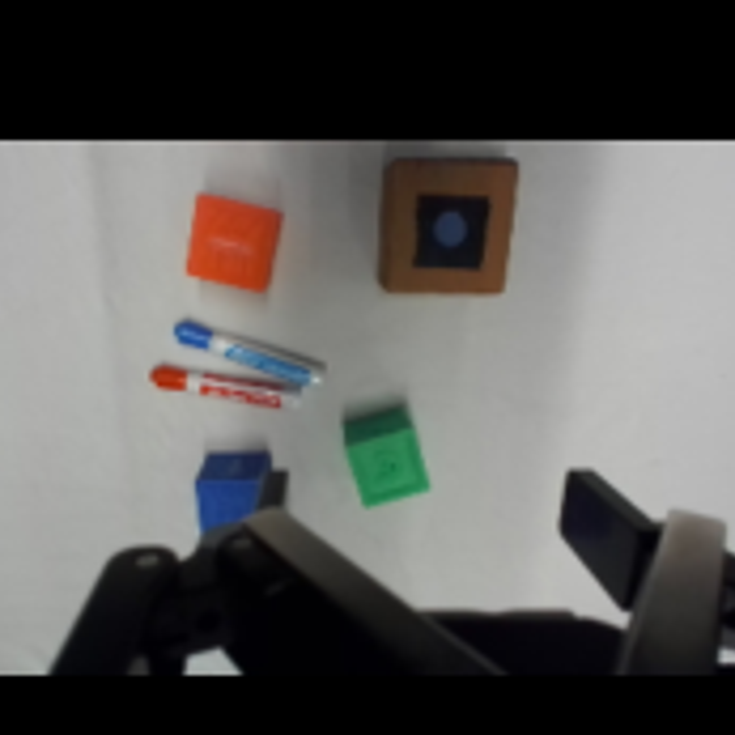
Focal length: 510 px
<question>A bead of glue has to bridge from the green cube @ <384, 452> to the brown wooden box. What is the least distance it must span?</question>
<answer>approx. 10.0 centimetres</answer>
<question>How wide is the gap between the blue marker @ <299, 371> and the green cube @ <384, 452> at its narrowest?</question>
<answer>approx. 4.1 centimetres</answer>
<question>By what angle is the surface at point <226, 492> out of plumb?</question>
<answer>approx. 84°</answer>
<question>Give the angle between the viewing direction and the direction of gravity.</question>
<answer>approx. 14°</answer>
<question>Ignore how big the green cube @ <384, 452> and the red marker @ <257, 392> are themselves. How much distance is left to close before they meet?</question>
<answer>approx. 4.3 centimetres</answer>
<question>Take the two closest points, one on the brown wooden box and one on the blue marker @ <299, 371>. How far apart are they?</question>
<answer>approx. 8.3 centimetres</answer>
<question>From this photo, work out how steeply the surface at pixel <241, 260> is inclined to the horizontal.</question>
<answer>approx. 1°</answer>
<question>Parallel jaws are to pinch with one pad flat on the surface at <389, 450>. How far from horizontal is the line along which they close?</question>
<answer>approx. 86°</answer>
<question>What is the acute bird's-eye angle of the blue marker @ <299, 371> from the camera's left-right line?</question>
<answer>approx. 21°</answer>
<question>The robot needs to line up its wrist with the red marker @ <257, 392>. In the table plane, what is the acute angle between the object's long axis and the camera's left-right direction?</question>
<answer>approx. 11°</answer>
